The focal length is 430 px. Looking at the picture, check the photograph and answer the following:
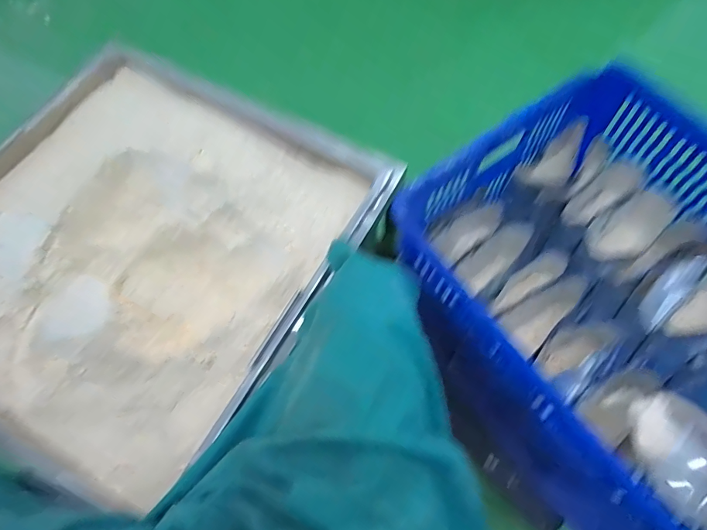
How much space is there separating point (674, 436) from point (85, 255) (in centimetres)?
87.7

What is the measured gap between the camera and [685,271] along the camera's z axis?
24.54 inches

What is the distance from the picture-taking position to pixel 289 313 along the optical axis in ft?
2.042

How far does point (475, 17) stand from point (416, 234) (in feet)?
2.856

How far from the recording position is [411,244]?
626mm

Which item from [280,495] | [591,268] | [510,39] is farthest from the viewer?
[510,39]

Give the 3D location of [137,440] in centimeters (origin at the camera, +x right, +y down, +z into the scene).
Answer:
(-30.6, 25.1, 62.3)

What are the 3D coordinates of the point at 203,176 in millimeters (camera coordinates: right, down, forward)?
(-245, -145, 725)

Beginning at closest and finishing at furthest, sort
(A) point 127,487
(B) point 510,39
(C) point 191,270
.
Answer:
(A) point 127,487
(C) point 191,270
(B) point 510,39

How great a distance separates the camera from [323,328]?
0.496m

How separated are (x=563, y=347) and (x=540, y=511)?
329mm

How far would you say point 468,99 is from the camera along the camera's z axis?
4.069 feet

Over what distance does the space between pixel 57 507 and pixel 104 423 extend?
16.7 centimetres

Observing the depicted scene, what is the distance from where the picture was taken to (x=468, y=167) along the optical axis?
0.617 metres

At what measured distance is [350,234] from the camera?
2.250ft

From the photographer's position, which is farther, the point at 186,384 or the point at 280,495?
the point at 186,384

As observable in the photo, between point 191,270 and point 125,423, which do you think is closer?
point 125,423

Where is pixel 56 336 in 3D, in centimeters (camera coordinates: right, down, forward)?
(-46.8, 11.5, 69.9)

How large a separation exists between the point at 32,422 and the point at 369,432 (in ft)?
1.777

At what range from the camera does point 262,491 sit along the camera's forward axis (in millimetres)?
447

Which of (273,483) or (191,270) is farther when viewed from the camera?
(191,270)

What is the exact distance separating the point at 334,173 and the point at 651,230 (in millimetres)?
554

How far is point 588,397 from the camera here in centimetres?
60.0
